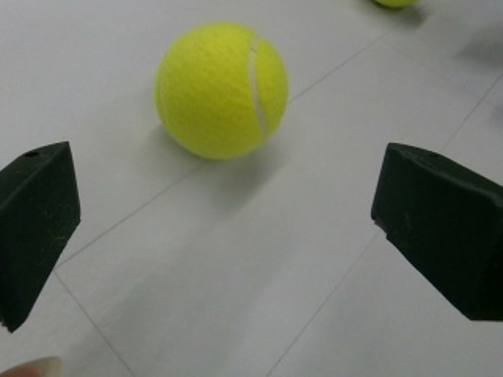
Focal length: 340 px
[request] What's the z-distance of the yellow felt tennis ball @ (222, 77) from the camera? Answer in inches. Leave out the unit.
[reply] 5.6
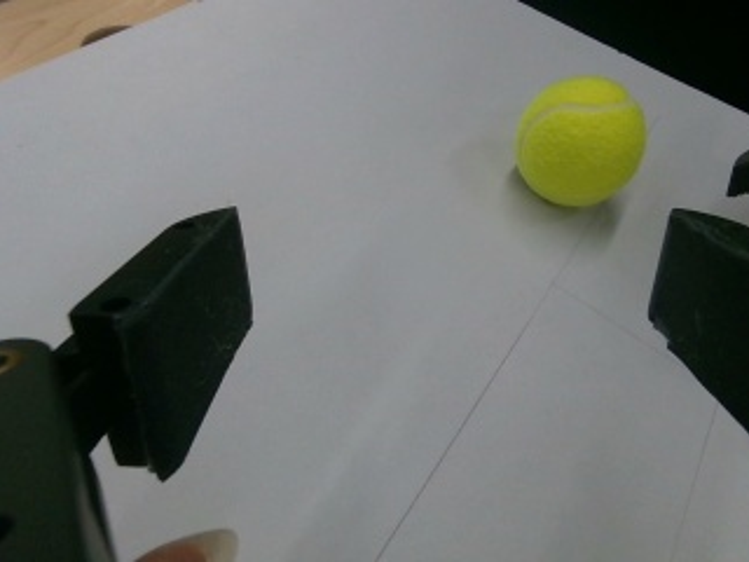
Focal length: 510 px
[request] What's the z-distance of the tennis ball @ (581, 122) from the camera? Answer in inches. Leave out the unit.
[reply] 9.6
